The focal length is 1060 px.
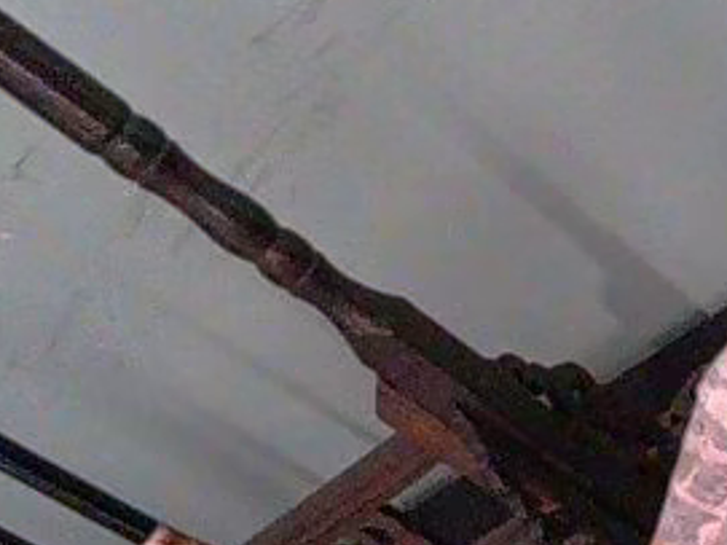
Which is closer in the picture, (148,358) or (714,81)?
(714,81)

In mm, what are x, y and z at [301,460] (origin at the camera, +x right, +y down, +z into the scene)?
(-27, 87, 489)

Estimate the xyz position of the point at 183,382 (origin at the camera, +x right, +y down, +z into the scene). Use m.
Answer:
(-0.076, 0.048, 0.468)

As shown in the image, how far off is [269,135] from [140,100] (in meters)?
0.044

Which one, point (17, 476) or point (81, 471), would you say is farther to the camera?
point (81, 471)

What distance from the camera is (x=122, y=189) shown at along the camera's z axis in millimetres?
402

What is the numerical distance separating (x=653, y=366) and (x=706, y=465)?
26.9 cm

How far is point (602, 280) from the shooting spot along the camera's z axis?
1.276ft

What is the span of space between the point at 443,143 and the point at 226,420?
0.183 meters

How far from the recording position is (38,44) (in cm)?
22.7

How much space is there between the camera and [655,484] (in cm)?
28.6

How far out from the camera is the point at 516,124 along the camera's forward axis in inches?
13.89

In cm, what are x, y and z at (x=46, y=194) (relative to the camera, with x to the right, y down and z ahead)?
(-11.5, -2.8, 41.0)

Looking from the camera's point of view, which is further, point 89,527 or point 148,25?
point 89,527

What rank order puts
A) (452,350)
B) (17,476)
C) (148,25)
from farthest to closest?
1. (148,25)
2. (17,476)
3. (452,350)

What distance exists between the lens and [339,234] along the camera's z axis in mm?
397

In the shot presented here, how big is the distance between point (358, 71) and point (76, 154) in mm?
112

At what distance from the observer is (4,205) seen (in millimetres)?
418

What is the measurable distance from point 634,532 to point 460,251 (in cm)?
14.8

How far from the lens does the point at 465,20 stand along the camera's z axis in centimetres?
33.2

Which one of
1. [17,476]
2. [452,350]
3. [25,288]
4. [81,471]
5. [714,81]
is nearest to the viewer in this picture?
[452,350]

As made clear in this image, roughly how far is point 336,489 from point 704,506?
0.542 feet

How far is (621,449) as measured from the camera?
0.948 ft
